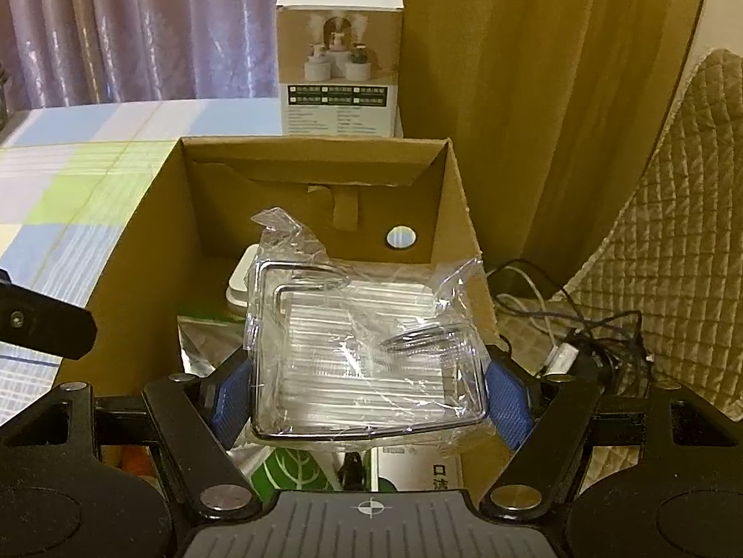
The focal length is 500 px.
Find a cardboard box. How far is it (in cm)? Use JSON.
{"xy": [336, 30], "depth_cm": 48.4}
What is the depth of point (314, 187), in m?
0.390
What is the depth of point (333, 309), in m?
0.141
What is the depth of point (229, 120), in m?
0.649
